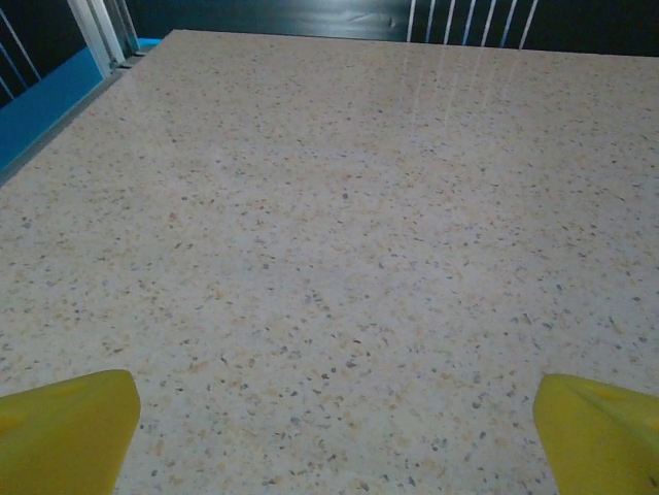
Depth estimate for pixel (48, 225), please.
~234 mm
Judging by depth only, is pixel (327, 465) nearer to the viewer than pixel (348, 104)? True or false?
True
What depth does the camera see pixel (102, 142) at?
~292 mm
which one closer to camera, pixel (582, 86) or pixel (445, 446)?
Pixel (445, 446)
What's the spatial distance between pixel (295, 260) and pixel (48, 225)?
~150 mm
